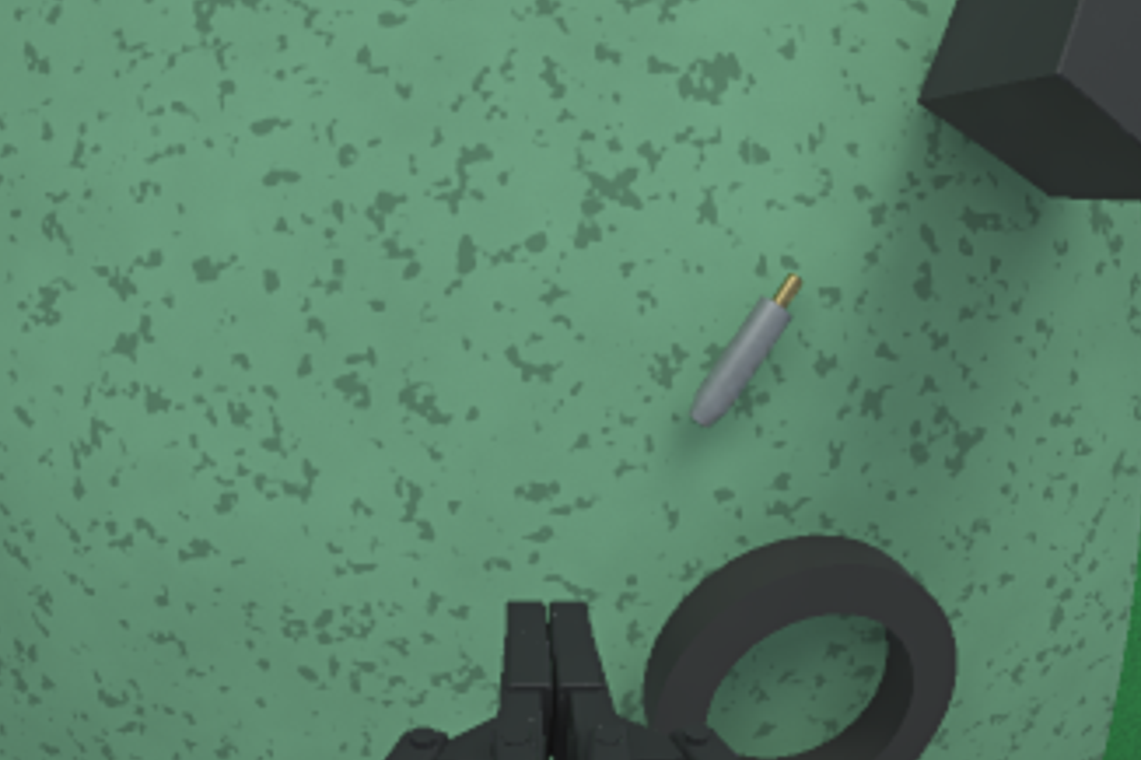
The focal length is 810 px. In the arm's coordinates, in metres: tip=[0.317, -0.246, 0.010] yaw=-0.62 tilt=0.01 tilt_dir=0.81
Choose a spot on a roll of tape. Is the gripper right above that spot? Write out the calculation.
Roll of tape: at (782, 597)
Going straight down, the gripper lands at: (533, 523)
Error right in the image ≈ 0.076 m
Error up in the image ≈ -0.016 m
Image right, in the arm's axes = (cos(yaw), sin(yaw)) = (cos(-0.62), sin(-0.62)) = (0.814, -0.581)
Image up, in the arm's axes = (-sin(yaw), cos(yaw)) = (0.581, 0.814)
Move = error right × image right + error up × image up = 0.076 × (0.814, -0.581) + (-0.016) × (0.581, 0.814) = (0.053, -0.057) m
Goal = tip + move = (0.317, -0.246) + (0.053, -0.057) = (0.370, -0.303) m
Length of the move = √(0.053² + (-0.057)²) = 0.078 m
Lined up (within 0.02 m)? 0.078 ≥ 0.02, so no
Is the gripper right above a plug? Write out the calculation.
Plug: at (743, 355)
Going straight down, the gripper lands at: (533, 523)
Error right in the image ≈ 0.060 m
Error up in the image ≈ 0.057 m
Image right, in the arm's axes = (cos(yaw), sin(yaw)) = (cos(-0.62), sin(-0.62)) = (0.814, -0.581)
Image up, in the arm's axes = (-sin(yaw), cos(yaw)) = (0.581, 0.814)
Move = error right × image right + error up × image up = 0.060 × (0.814, -0.581) + 0.057 × (0.581, 0.814) = (0.082, 0.012) m
Goal = tip + move = (0.317, -0.246) + (0.082, 0.012) = (0.399, -0.234) m
Length of the move = √(0.082² + 0.012²) = 0.083 m
Lined up (within 0.02 m)? 0.083 ≥ 0.02, so no
